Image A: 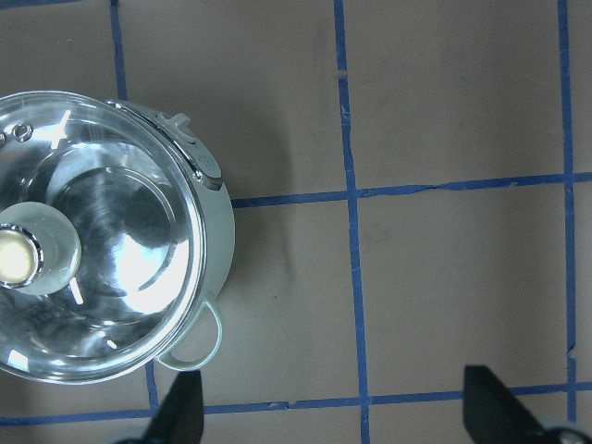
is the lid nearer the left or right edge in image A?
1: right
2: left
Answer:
2
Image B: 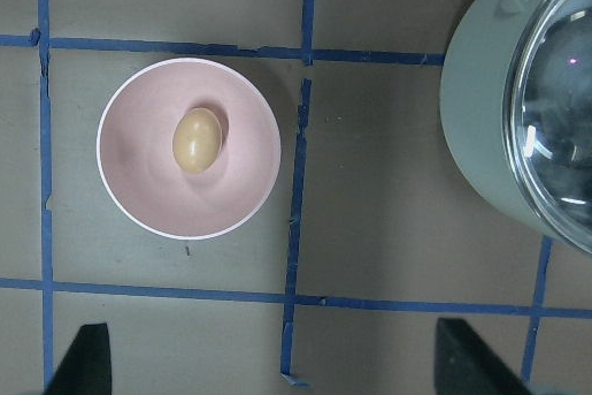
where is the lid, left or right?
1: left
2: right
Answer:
2
